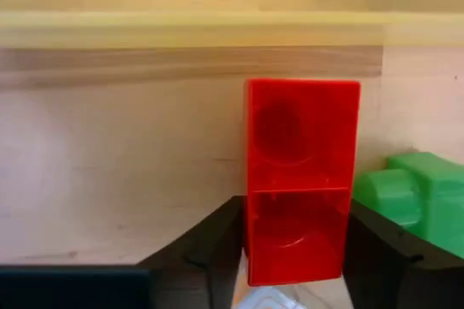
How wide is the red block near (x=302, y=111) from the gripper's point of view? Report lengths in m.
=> 0.031 meters
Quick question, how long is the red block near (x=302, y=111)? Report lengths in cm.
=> 6.2 centimeters
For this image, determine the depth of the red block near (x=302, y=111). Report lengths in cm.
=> 7.9 centimeters
